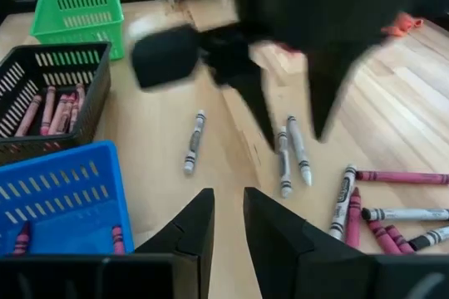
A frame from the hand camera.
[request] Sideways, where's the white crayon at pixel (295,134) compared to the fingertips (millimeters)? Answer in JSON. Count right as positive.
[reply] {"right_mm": 78}
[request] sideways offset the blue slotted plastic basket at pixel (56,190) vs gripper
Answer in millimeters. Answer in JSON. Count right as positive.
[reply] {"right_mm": -123}
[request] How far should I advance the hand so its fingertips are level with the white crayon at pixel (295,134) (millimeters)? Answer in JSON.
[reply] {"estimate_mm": 162}
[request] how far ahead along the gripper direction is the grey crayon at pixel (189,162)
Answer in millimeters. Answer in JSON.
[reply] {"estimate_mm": 137}
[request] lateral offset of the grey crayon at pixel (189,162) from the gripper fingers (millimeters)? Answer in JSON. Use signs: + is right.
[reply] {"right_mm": -26}
